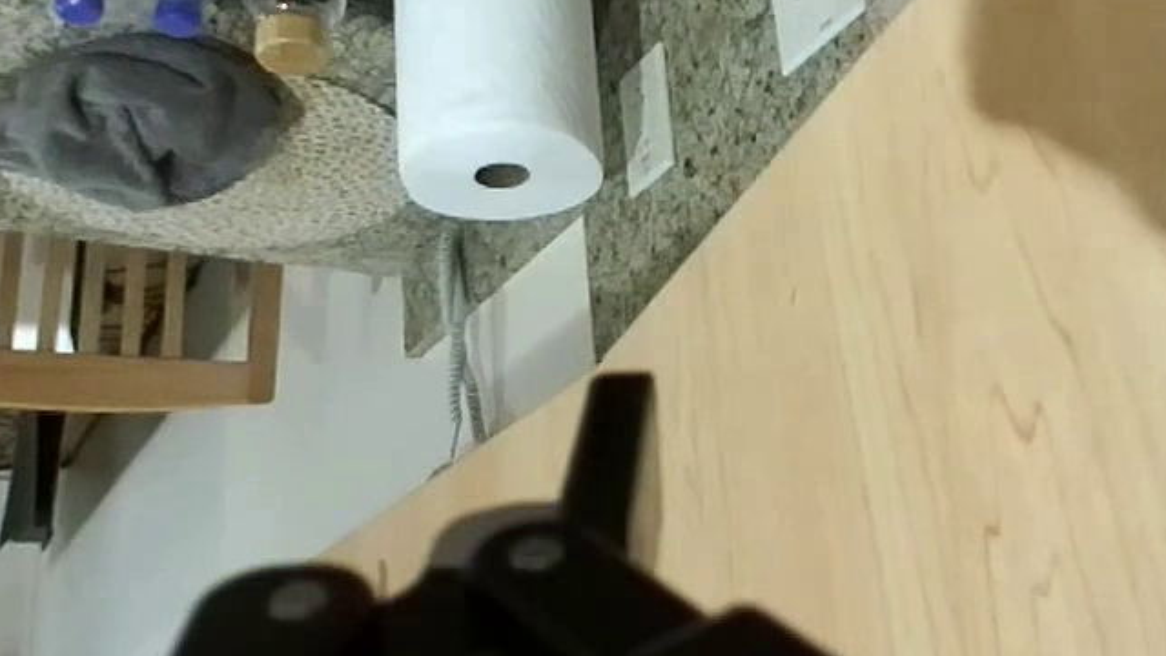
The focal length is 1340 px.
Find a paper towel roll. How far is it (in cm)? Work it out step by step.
Pixel: (500, 75)
Opposite edges: (396, 20), (589, 13)
Size in pixels = √((589 - 396)² + (20 - 13)²) = 193 px
Real size ≈ 14.6 cm
Depth = focal length · real size / size in pixels = 1340 · 14.6 / 193 = 101.4 cm
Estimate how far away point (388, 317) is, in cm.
163.9
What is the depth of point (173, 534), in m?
2.505
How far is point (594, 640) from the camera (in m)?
0.102
